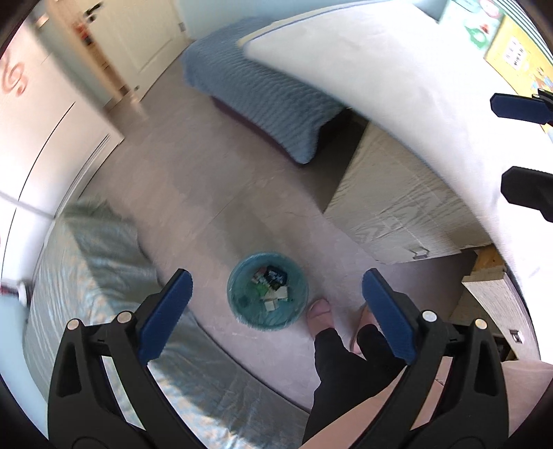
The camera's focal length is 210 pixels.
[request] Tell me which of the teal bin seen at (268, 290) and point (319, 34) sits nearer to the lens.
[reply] point (319, 34)
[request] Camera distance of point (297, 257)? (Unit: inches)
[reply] 33.7 in
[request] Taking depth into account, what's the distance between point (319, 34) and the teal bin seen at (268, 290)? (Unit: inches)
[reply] 30.7 in
